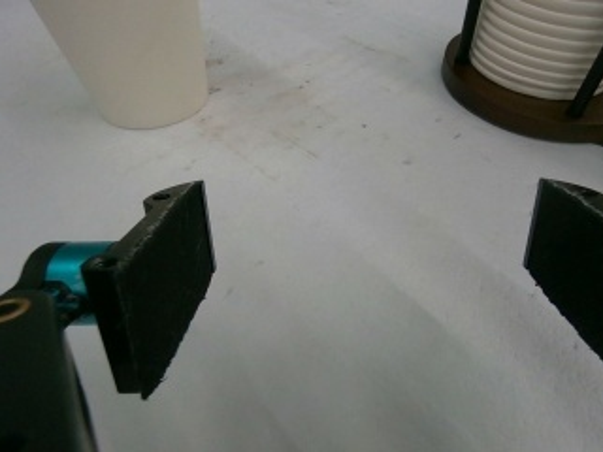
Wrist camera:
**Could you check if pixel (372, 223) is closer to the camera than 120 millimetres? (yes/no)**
No.

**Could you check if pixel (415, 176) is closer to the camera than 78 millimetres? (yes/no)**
No.

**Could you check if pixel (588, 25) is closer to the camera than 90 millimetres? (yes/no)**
No.

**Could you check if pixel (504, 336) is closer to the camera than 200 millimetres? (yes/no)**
Yes.

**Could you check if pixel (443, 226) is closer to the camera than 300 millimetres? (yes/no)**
Yes.

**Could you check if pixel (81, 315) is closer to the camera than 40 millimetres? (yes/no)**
No.

